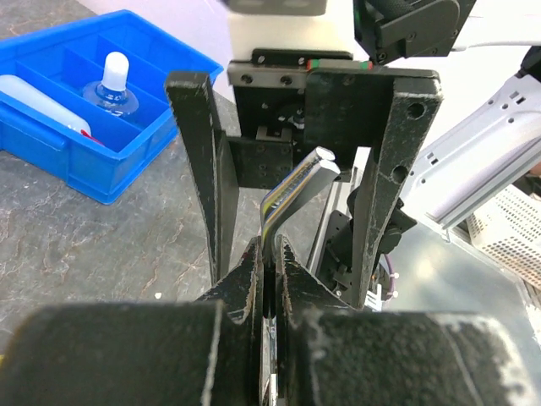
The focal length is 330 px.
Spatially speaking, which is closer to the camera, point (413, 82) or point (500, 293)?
point (413, 82)

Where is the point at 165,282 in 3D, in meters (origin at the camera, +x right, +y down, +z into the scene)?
(-0.124, 0.088, 0.372)

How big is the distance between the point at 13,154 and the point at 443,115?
708 millimetres

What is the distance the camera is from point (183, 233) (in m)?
0.429

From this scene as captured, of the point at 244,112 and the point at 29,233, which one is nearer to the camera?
the point at 244,112

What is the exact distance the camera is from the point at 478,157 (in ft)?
1.247

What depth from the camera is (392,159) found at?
0.529ft

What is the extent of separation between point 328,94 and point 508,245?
0.783 meters

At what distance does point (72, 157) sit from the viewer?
1.186 ft

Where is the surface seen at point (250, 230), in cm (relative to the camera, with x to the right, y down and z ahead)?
(-3.6, 3.9, 48.8)

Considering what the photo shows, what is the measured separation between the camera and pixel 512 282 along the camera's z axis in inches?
30.40

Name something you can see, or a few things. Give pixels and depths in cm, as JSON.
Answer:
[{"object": "white squeeze bottle", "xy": [34, 95], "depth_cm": 38.2}, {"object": "white-capped flask", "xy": [114, 80], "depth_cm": 42.3}]

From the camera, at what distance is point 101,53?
54.3cm

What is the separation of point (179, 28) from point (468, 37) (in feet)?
2.079

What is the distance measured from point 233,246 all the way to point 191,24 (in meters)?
0.516

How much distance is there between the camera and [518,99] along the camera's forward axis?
350mm

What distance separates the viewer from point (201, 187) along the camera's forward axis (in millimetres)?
179

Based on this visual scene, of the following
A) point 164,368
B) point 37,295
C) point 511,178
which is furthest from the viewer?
point 511,178
